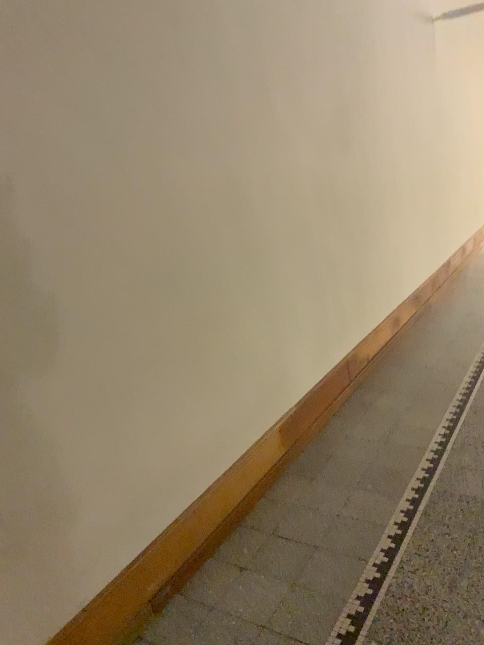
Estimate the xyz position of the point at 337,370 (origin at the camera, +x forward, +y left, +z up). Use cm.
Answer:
(316, -57, -33)

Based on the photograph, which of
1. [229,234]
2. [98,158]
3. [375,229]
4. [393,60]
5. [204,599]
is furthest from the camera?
[393,60]

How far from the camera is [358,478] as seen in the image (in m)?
2.40

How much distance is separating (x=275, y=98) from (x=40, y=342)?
1678 mm

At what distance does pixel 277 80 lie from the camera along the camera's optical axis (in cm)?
253

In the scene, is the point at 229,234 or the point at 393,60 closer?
the point at 229,234

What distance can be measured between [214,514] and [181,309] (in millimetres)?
830

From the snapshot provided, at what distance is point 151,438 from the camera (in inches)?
73.0

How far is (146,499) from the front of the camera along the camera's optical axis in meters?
1.84

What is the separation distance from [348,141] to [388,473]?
6.48ft

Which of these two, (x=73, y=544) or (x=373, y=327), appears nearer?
(x=73, y=544)

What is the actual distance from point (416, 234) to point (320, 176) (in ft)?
6.13

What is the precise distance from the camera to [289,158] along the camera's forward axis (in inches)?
104

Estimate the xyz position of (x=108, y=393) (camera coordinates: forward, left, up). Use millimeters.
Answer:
(1682, 417, -245)

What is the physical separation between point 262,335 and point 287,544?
0.89 metres

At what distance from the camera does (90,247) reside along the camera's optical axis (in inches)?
63.3

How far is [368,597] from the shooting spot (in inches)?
69.1

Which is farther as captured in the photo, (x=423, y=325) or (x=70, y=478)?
(x=423, y=325)

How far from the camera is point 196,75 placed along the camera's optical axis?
2.02 meters

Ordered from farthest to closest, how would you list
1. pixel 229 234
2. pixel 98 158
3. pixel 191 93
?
pixel 229 234, pixel 191 93, pixel 98 158

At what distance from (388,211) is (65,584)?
127 inches

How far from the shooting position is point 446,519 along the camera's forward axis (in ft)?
6.76

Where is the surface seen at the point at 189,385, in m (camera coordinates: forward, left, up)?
(2.03, 0.20, -0.27)
